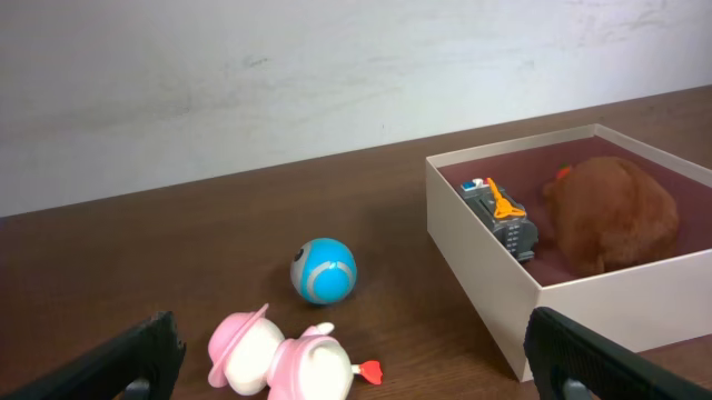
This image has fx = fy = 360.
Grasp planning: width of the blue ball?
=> approx. 0.06 m
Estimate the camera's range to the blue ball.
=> approx. 0.30 m
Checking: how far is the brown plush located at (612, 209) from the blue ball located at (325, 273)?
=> approx. 0.24 m
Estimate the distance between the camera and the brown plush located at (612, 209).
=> approx. 0.30 m
